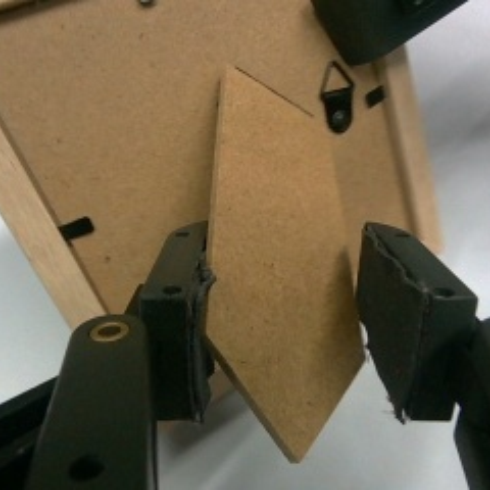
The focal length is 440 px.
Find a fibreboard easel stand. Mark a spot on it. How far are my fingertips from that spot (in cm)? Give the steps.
Where the fingertips would meet: at (284, 274), depth ≈ 11.4 cm
Fibreboard easel stand: at (278, 276), depth ≈ 8.5 cm
Ahead = object depth - fingertip depth = 8.5 - 11.4 = -2.9 cm
Right of the fingertips ≈ -0.4 cm
Down from the fingertips ≈ -0.2 cm
Straight-line distance = √(ahead² + right² + down²) = √((-2.9)² + (-0.4)² + (-0.2)²) = 2.9 cm
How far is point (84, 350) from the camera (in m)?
0.062
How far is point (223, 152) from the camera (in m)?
0.092
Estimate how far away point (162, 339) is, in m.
0.068
